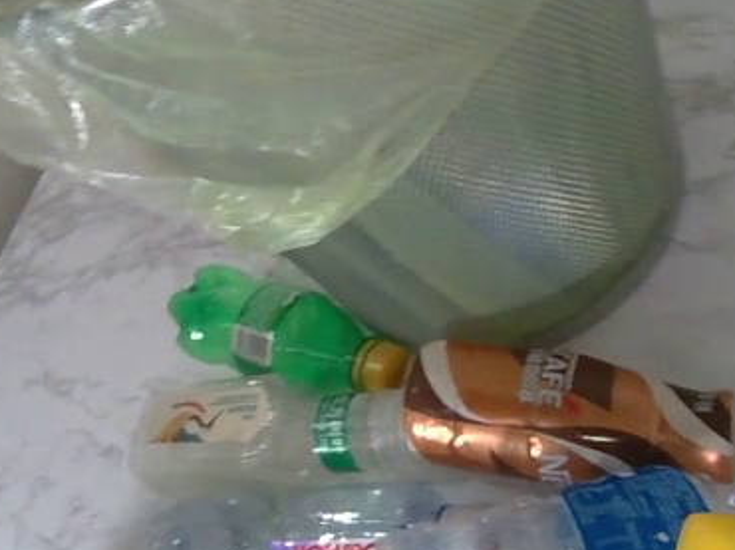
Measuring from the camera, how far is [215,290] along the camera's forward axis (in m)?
0.47

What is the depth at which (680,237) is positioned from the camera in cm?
40.9

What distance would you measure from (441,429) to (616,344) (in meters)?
0.10

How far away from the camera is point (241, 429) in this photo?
0.41 meters

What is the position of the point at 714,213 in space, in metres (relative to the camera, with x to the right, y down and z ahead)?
(0.176, -0.032, 0.407)

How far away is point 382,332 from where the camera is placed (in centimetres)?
42.2

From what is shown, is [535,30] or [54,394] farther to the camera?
[54,394]

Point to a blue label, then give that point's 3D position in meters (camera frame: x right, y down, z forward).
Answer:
[630,549], at (0.090, 0.094, 0.276)

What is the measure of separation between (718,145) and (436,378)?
20.7 centimetres

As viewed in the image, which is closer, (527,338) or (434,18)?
(434,18)

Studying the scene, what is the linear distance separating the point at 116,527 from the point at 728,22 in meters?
0.48

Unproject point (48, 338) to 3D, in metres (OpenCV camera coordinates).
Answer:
(-0.269, 0.054, 0.644)

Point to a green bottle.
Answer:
(281,332)

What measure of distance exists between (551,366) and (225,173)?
16.6 cm

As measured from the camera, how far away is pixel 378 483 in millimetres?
379

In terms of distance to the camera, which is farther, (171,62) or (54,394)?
(54,394)

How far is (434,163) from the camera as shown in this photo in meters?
0.29

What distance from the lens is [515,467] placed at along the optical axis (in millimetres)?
342

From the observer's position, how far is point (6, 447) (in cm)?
59.1
